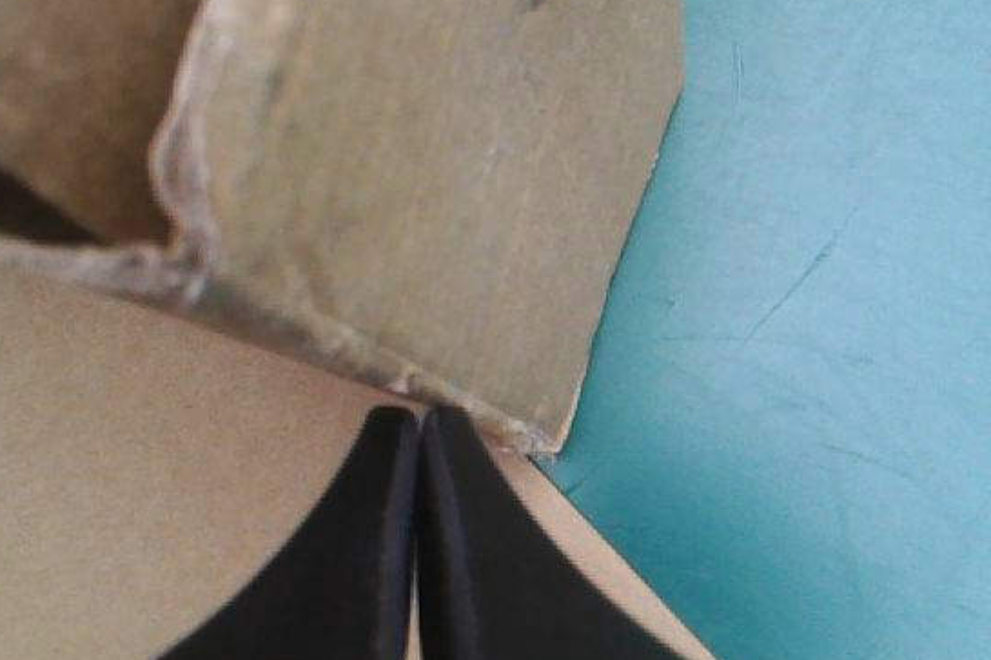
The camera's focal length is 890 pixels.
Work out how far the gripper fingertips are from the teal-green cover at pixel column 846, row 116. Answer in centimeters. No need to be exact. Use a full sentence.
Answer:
Measured at the fingertips, my distance to the teal-green cover at pixel column 846, row 116 is 16 cm.
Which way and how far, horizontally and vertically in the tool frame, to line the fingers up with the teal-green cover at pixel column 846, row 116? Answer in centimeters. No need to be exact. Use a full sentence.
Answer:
The alignment correction needed for the teal-green cover at pixel column 846, row 116 in the gripper frame is 10 cm right and 2 cm up.
